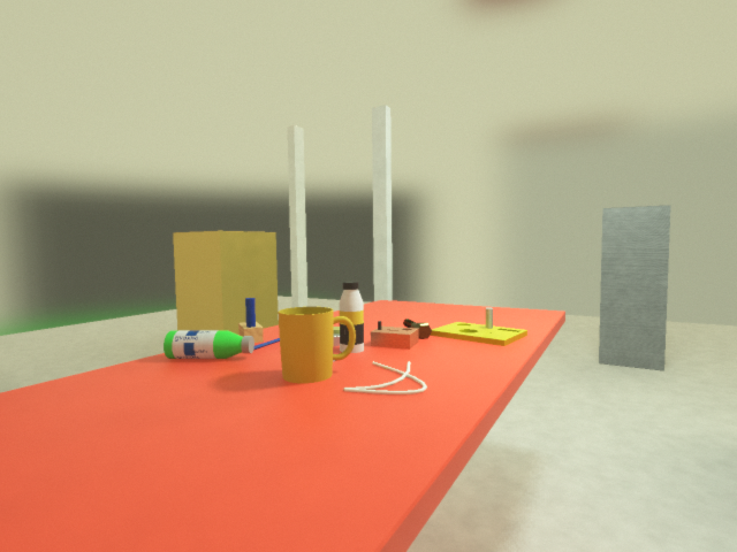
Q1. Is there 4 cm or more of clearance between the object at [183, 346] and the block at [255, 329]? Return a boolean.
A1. True

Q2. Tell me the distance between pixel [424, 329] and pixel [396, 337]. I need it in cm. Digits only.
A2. 10

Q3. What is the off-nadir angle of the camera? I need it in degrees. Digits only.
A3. 86

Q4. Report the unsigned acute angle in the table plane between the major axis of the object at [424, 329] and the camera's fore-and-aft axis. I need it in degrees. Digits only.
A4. 14

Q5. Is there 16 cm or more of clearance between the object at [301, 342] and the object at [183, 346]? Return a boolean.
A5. False

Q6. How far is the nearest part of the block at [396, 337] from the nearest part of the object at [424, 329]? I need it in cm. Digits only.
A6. 2

